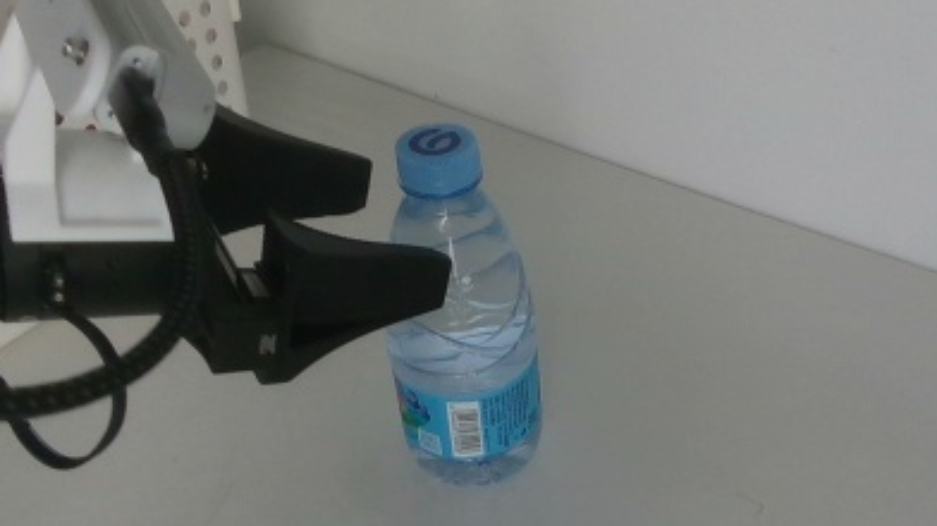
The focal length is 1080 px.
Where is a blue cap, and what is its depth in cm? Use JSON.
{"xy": [436, 149], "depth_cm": 39.6}
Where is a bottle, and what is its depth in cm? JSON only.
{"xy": [462, 347], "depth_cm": 43.9}
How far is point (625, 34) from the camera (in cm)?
63.7
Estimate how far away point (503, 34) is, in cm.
69.7
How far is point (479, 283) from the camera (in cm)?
42.9
